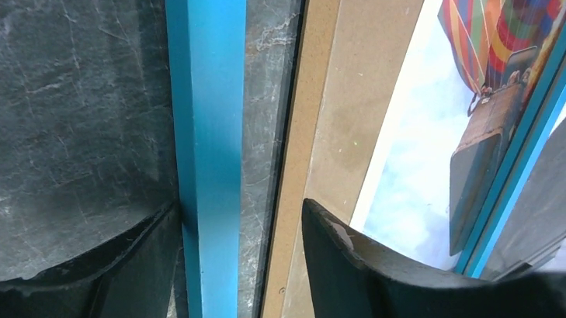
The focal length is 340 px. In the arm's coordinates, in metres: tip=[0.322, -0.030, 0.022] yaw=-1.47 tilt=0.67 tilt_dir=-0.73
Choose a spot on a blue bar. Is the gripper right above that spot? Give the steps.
Blue bar: pixel (547, 98)
Spot straight below the gripper: (239, 206)
Gap right in the picture ≈ 0.294 m
Gap up in the picture ≈ 0.009 m
Picture right, in the arm's axes = (cos(yaw), sin(yaw)) = (cos(-1.47), sin(-1.47)) = (0.101, -0.995)
Picture up, in the arm's axes = (-sin(yaw), cos(yaw)) = (0.995, 0.101)
Move = gap right × picture right + gap up × picture up = 0.294 × (0.101, -0.995) + 0.009 × (0.995, 0.101) = (0.039, -0.292) m
Target = tip + move = (0.322, -0.030) + (0.039, -0.292) = (0.361, -0.322) m
Distance to move = √(0.039² + (-0.292)²) = 0.295 m
Lined up (within 0.02 m)? 0.295 ≥ 0.02, so no
